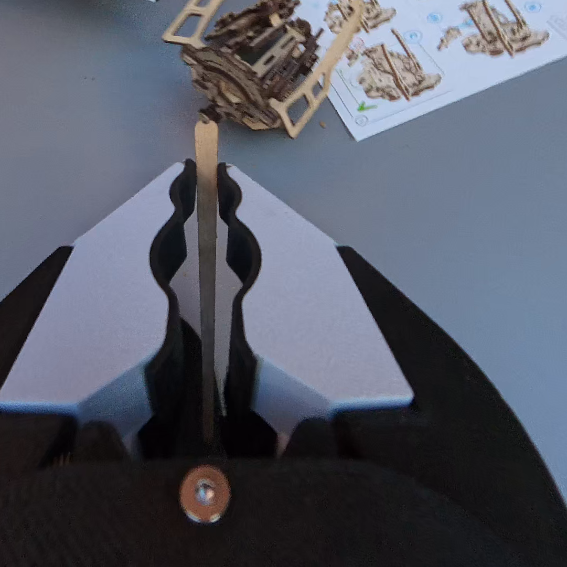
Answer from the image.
Is pixel <548, 140> in front of pixel <178, 315>, as seen from the camera? Return a boolean.
False

What depth does the camera see pixel <419, 424> at? No need to be exact.
7cm.

How distant is pixel <73, 223> from pixel <526, 280>? No need to be exact.
22cm.

Is pixel <187, 365> nearer the camera than pixel <73, 223> is? Return a boolean.
True

how far away is pixel <187, 365> from pixel <265, 401>
No need to be exact.
12cm.

Compute the depth of pixel <265, 401> in camera coordinates. No need to be exact.
8cm.

Depth estimate for pixel <526, 280>, please. No need to be exact.
20cm.

